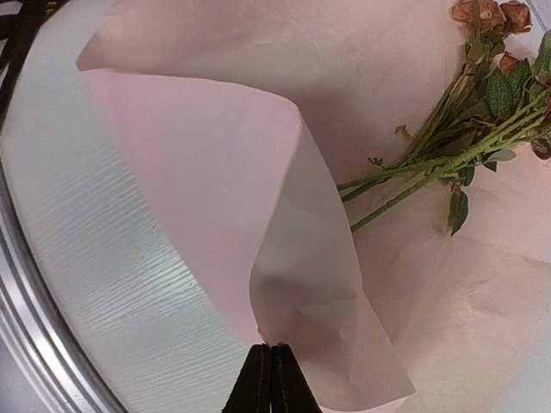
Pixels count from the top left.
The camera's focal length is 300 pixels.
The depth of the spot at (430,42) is 0.237m.
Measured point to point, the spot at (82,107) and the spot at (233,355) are 0.261m apart.
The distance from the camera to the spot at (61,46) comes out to 0.217m.
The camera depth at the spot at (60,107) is 0.220m.
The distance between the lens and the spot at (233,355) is 0.237m.
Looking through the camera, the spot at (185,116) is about 0.225m away.
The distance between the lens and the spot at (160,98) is 0.224m.
